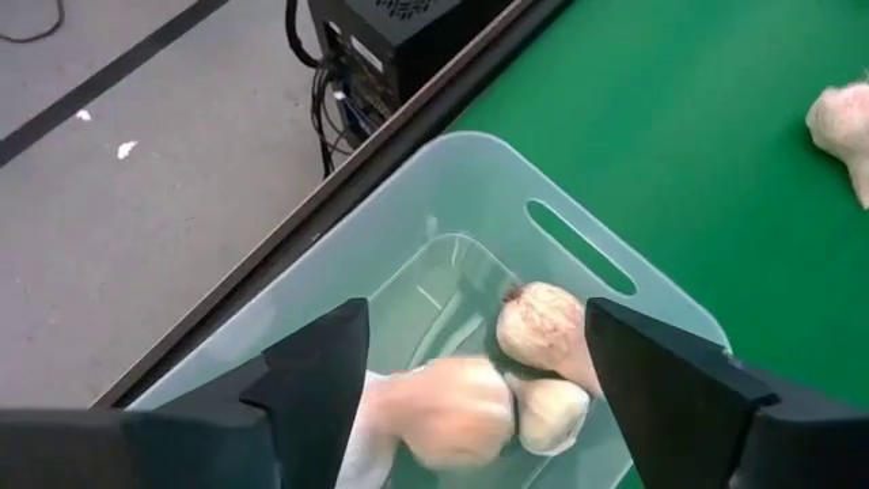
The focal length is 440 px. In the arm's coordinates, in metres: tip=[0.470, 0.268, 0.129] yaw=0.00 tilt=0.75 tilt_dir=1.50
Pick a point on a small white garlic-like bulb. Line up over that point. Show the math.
Small white garlic-like bulb: pixel (454, 400)
Going straight down, the gripper lands at: (455, 362)
Error right in the image ≈ -0.001 m
Error up in the image ≈ -0.013 m
Image right, in the arm's axes = (cos(yaw), sin(yaw)) = (cos(0.00), sin(0.00)) = (1.000, 0.000)
Image up, in the arm's axes = (-sin(yaw), cos(yaw)) = (0.000, 1.000)
Move = error right × image right + error up × image up = -0.001 × (1.000, 0.000) + (-0.013) × (0.000, 1.000) = (-0.001, -0.013) m
Goal = tip + move = (0.470, 0.268) + (-0.001, -0.013) = (0.469, 0.255) m
Distance to move = √((-0.001)² + (-0.013)²) = 0.013 m
Lined up already (within 0.02 m)? 0.013 < 0.02, so yes
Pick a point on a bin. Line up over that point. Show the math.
Bin: pixel (441, 239)
Going straight down, the gripper lands at: (455, 362)
Error right in the image ≈ -0.001 m
Error up in the image ≈ 0.074 m
Image right, in the arm's axes = (cos(yaw), sin(yaw)) = (cos(0.00), sin(0.00)) = (1.000, 0.000)
Image up, in the arm's axes = (-sin(yaw), cos(yaw)) = (0.000, 1.000)
Move = error right × image right + error up × image up = -0.001 × (1.000, 0.000) + 0.074 × (0.000, 1.000) = (-0.001, 0.074) m
Goal = tip + move = (0.470, 0.268) + (-0.001, 0.074) = (0.469, 0.342) m
Distance to move = √((-0.001)² + 0.074²) = 0.074 m
Lined up already (within 0.02 m)? 0.074 ≥ 0.02, so no
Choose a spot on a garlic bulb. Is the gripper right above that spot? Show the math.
Garlic bulb: pixel (541, 318)
Going straight down, the gripper lands at: (455, 362)
Error right in the image ≈ 0.040 m
Error up in the image ≈ 0.022 m
Image right, in the arm's axes = (cos(yaw), sin(yaw)) = (cos(0.00), sin(0.00)) = (1.000, 0.000)
Image up, in the arm's axes = (-sin(yaw), cos(yaw)) = (0.000, 1.000)
Move = error right × image right + error up × image up = 0.040 × (1.000, 0.000) + 0.022 × (0.000, 1.000) = (0.040, 0.022) m
Goal = tip + move = (0.470, 0.268) + (0.040, 0.022) = (0.510, 0.290) m
Distance to move = √(0.040² + 0.022²) = 0.046 m
Lined up (within 0.02 m)? 0.046 ≥ 0.02, so no
